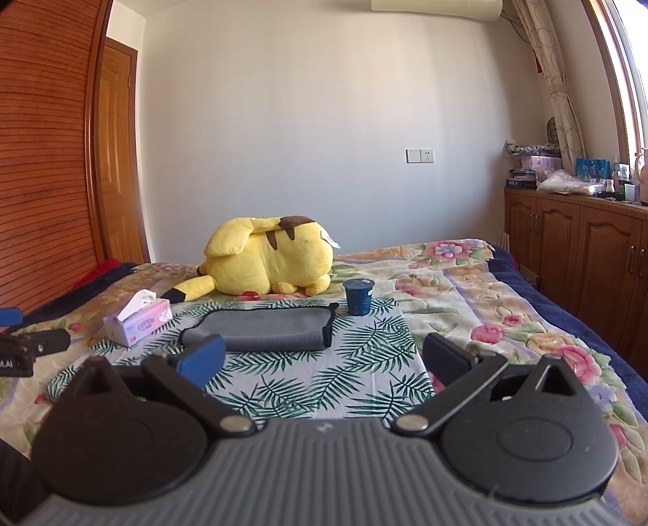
<question>Quick one: depth of the tissue box at (138, 323)?</question>
<answer>21.2 inches</answer>
<question>Depth-wise, the yellow plush at (263, 261) or the blue cup at (359, 296): which comes first?</question>
<answer>the blue cup</answer>
<question>How far is point (481, 202) from where the picture was taken?</question>
<answer>66.3 inches</answer>
<question>Tell me the distance from the viewpoint to point (98, 105).</question>
<answer>31.2 inches</answer>
<question>Which is nearest the camera out of point (359, 269) and point (332, 395)?</question>
<answer>point (332, 395)</answer>
<question>hey which is further back, point (124, 160) or point (553, 319)</question>
<answer>point (124, 160)</answer>
<question>Camera distance of point (134, 287)?</question>
<answer>33.7 inches</answer>
